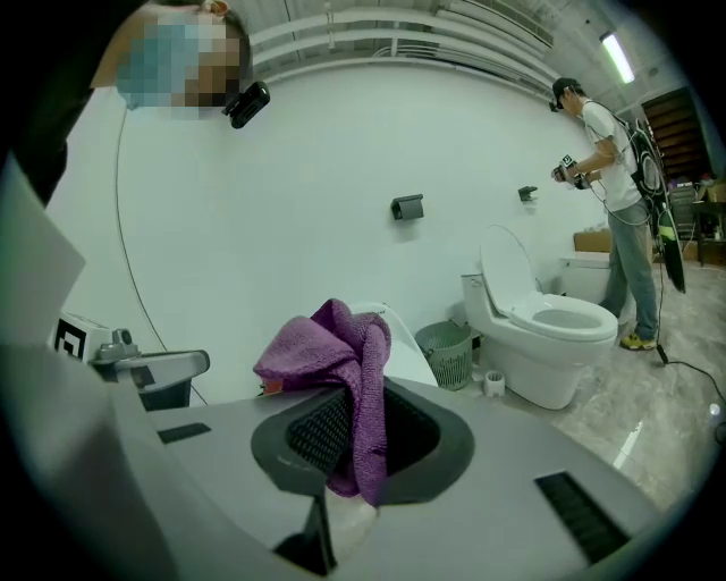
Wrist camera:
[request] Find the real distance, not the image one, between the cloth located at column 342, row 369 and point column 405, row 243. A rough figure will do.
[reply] 102 centimetres
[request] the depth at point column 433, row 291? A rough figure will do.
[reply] 106 centimetres
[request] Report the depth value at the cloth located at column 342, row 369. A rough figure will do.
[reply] 9 centimetres
